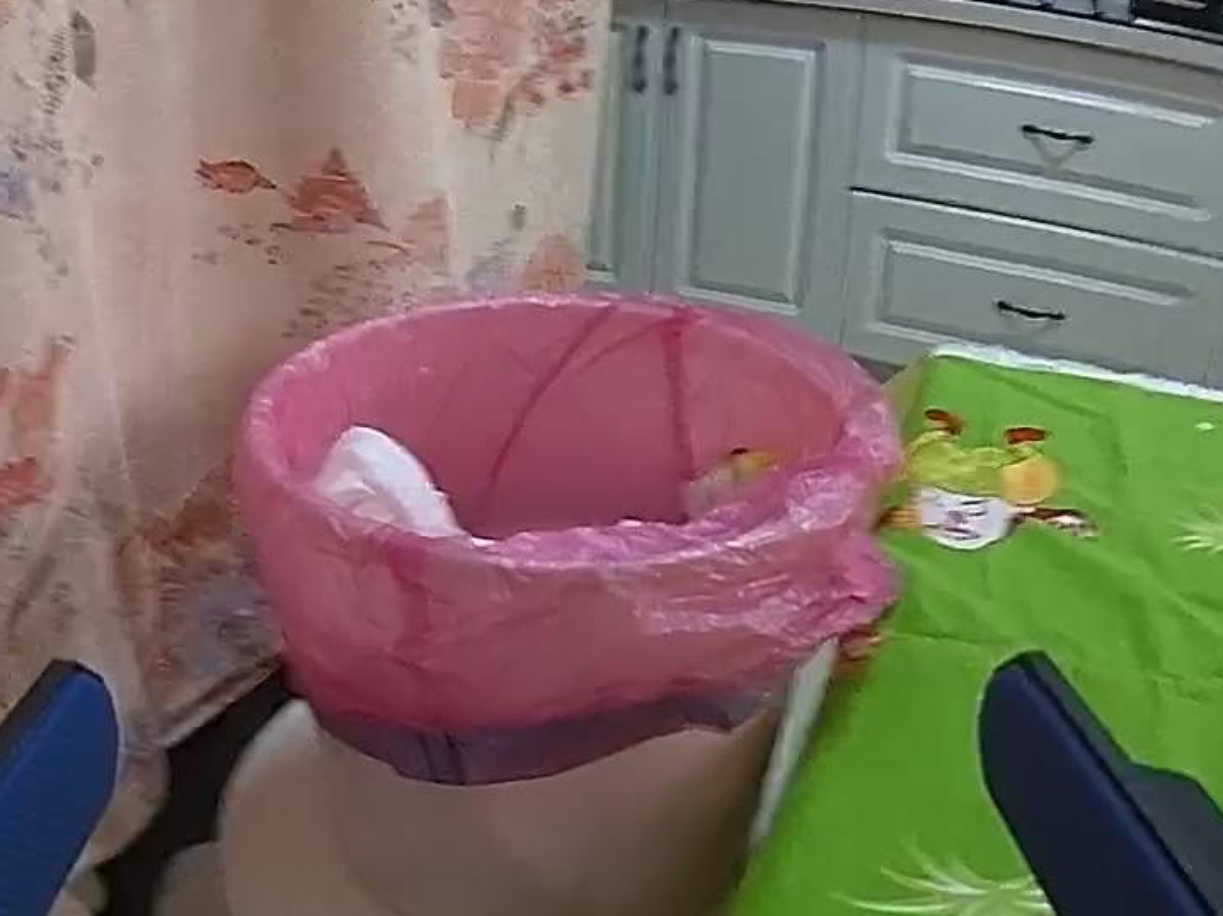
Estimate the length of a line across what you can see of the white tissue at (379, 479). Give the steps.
Actual size ≈ 5.8 cm
Endpoints: (327, 453), (456, 518)
Apparent size = √((456 − 327)² + (518 − 453)²) = 144 px
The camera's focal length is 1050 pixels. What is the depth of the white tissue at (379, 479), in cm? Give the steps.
Distance from the camera = focal length × actual size ÷ apparent size = 1050 × 5.8 ÷ 144 = 42.3 cm
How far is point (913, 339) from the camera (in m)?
1.891
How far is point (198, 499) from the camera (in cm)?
50.3
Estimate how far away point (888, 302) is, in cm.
189.1
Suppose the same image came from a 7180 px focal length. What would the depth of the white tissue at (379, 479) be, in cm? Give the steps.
Distance from the camera = focal length × actual size ÷ apparent size = 7180 × 5.8 ÷ 144 = 289.2 cm
